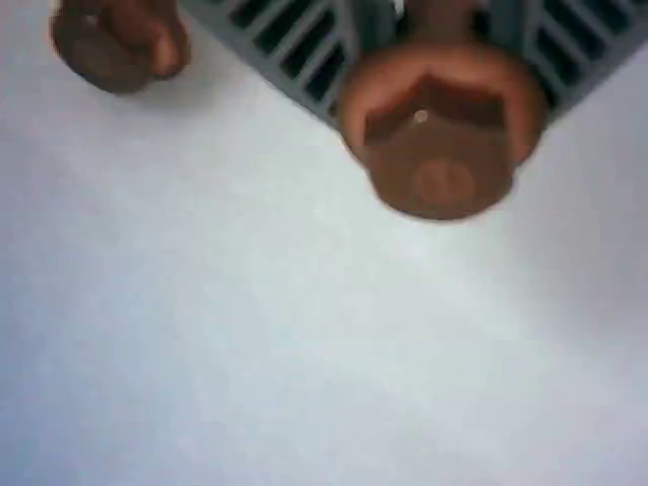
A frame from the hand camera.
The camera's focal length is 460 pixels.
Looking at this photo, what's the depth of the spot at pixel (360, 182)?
About 17.1 cm.

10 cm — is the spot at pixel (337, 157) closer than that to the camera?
Nope.

